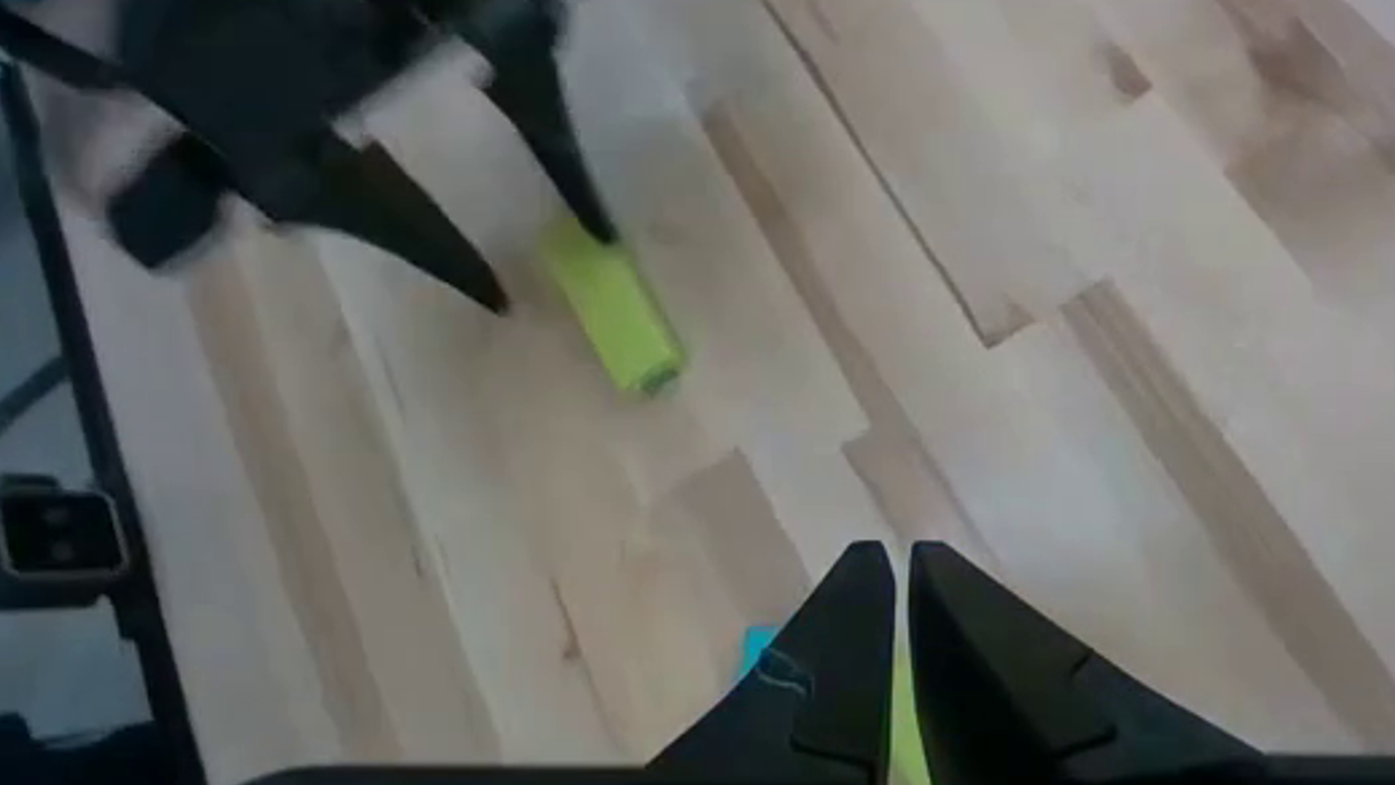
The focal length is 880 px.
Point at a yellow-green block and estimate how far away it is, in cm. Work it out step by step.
Pixel: (595, 270)
Endpoints: (581, 321), (644, 285)
Span in the image = √((644 - 581)² + (321 - 285)²) = 73 px
Actual span ≈ 2.6 cm
Distance = focal length · actual span / span in the image = 880 · 2.6 / 73 = 31.3 cm
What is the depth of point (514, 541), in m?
0.33
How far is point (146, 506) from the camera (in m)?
0.40
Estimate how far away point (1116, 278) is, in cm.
26.9
